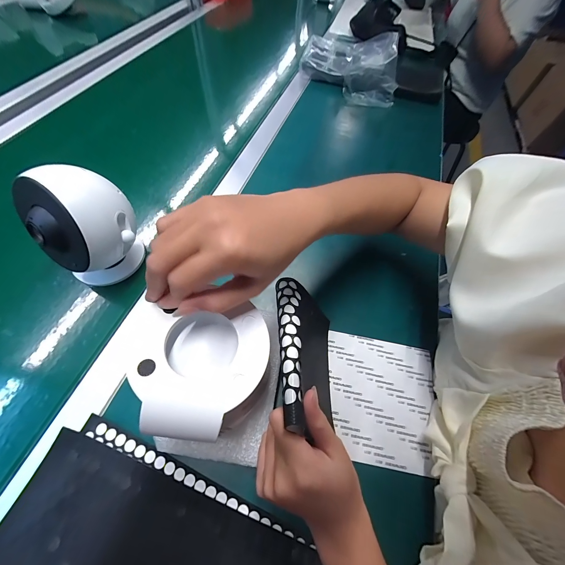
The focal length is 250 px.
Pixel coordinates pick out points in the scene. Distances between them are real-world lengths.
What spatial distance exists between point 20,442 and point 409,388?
414mm

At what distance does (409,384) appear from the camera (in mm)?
299

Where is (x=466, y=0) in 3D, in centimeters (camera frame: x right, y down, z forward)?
(64.2, -98.4, 86.9)

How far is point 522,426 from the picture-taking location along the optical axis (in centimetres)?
16.8

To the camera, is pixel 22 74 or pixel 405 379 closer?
pixel 405 379

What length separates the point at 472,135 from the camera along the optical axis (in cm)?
120.6

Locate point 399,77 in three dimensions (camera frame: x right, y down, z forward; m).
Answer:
(0.347, -0.606, 0.737)

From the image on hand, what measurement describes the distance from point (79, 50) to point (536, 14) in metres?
1.55

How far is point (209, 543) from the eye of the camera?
219mm

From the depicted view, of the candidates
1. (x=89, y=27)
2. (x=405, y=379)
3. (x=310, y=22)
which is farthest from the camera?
(x=310, y=22)

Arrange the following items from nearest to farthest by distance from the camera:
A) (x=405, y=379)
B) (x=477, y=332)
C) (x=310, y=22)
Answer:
(x=477, y=332), (x=405, y=379), (x=310, y=22)

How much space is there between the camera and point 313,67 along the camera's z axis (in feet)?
2.07

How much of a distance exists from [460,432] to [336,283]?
21.3 cm

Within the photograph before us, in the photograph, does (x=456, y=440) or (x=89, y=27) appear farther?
(x=89, y=27)

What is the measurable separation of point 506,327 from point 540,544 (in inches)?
5.52

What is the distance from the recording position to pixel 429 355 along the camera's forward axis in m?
0.32

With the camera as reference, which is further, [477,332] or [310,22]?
[310,22]

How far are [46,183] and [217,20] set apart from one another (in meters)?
1.14

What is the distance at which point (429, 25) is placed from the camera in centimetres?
96.2

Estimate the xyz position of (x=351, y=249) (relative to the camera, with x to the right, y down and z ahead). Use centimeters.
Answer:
(10.8, -5.1, 39.3)

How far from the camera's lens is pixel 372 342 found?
1.051 feet

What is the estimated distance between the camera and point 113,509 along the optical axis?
0.22 m

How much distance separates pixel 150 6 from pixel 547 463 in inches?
69.46
